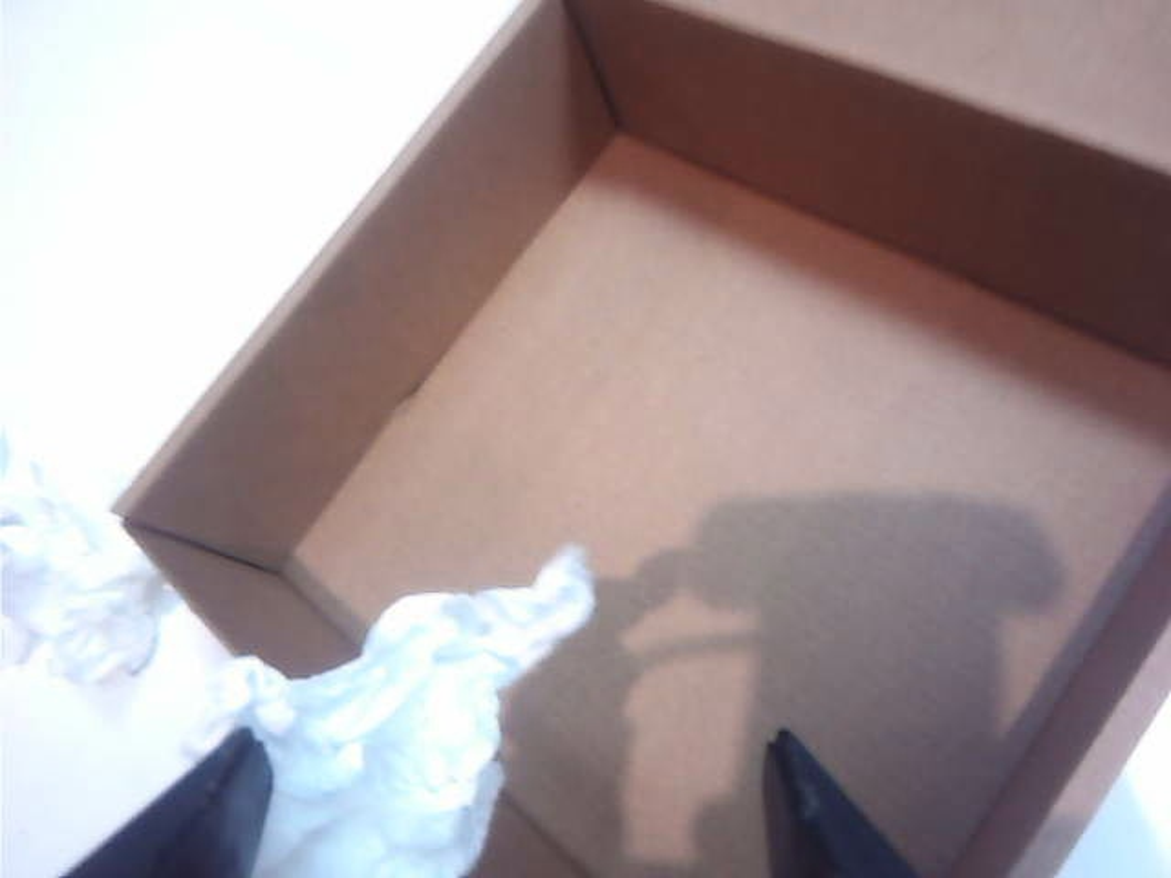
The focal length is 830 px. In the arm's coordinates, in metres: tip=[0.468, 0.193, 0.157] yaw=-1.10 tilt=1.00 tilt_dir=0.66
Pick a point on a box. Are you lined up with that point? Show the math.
Box: at (771, 302)
Spot straight below the gripper: (701, 789)
Error right in the image ≈ 0.026 m
Error up in the image ≈ 0.128 m
Image right, in the arm's axes = (cos(yaw), sin(yaw)) = (cos(-1.10), sin(-1.10)) = (0.454, -0.891)
Image up, in the arm's axes = (-sin(yaw), cos(yaw)) = (0.891, 0.454)
Move = error right × image right + error up × image up = 0.026 × (0.454, -0.891) + 0.128 × (0.891, 0.454) = (0.126, 0.035) m
Goal = tip + move = (0.468, 0.193) + (0.126, 0.035) = (0.594, 0.228) m
Length of the move = √(0.126² + 0.035²) = 0.131 m
Lined up (within 0.02 m)? 0.131 ≥ 0.02, so no
